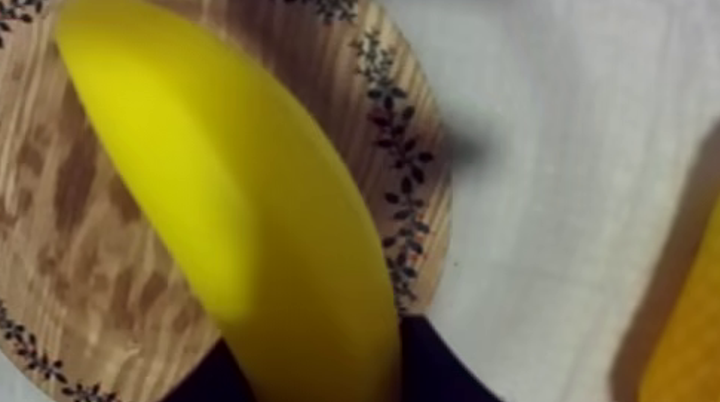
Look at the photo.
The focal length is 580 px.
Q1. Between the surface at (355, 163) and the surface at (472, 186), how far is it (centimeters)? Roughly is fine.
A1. 6 centimeters

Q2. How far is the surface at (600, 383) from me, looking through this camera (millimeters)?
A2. 319 millimeters

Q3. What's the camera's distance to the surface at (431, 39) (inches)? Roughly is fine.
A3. 11 inches

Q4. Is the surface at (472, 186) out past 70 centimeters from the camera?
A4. no

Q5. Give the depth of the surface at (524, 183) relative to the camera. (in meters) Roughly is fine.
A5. 0.29 meters

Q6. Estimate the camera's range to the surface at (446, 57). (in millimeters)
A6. 280 millimeters

